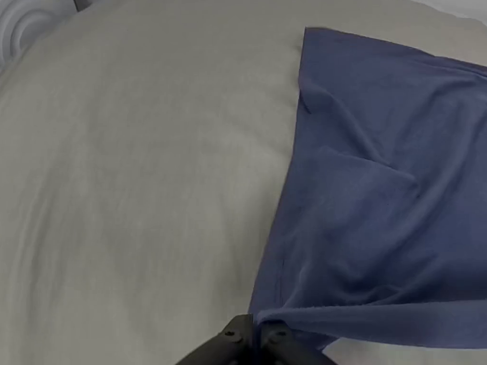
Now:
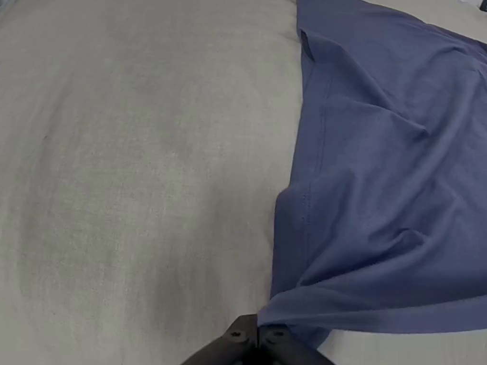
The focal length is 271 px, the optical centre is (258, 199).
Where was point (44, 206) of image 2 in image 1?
out of view
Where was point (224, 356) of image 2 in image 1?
on the gripper
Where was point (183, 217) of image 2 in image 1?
out of view
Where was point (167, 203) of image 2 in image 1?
out of view
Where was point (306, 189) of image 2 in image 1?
out of view
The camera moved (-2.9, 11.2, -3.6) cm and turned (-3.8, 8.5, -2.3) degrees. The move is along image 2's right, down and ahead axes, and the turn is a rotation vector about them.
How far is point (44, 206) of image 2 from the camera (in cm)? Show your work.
Match in image 1: out of view, so can't triangulate
Depth: about 16.5 cm
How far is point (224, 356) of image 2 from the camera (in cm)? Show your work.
Match in image 1: it moves with the camera, so can't triangulate
Depth: about 7.7 cm
